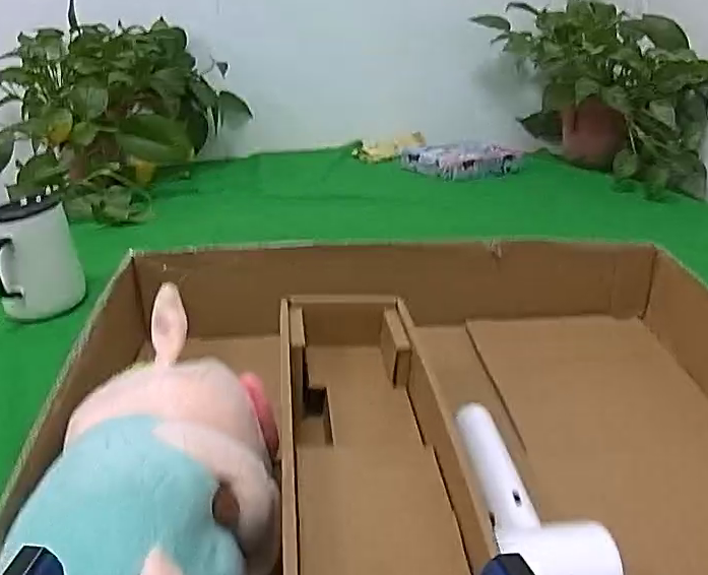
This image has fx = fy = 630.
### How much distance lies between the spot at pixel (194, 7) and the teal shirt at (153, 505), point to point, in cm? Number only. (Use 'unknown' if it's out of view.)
120.1

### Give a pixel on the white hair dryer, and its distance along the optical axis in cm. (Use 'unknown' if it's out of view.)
(569, 569), 22.6cm

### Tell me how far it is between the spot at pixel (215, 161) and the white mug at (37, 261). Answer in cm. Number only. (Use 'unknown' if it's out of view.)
72.4

